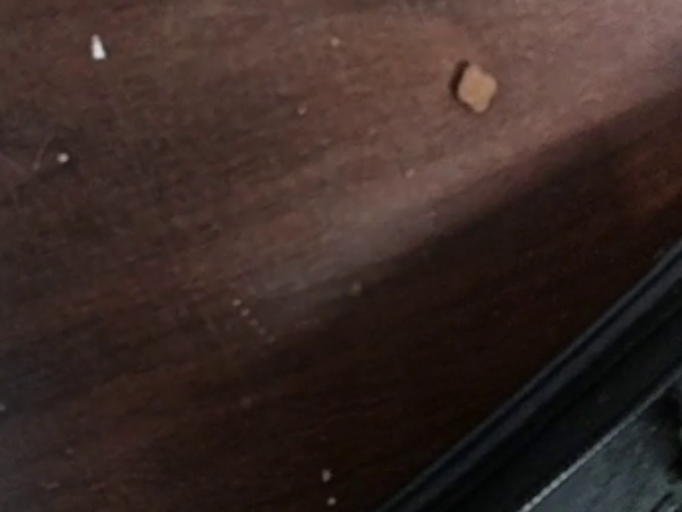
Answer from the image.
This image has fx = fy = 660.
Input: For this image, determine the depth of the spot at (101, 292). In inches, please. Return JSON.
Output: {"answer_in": 4.6}
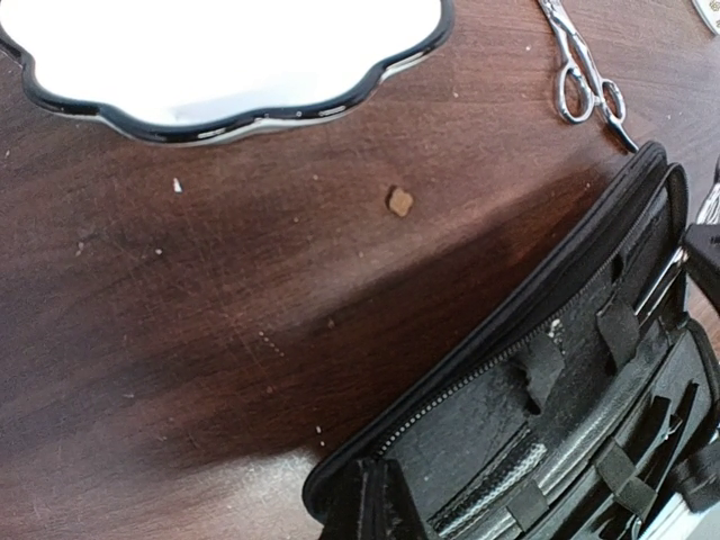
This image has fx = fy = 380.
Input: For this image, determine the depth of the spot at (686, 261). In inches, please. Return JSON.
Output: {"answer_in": 6.1}
